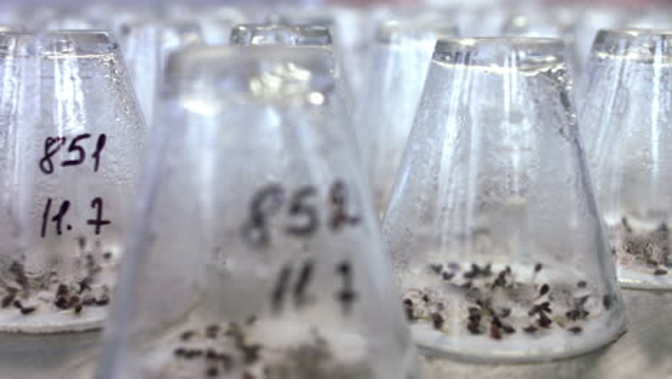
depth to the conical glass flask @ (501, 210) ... 0.39 m
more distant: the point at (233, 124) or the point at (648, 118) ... The point at (648, 118)
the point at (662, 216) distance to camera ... 0.46 m
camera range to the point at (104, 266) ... 0.42 m
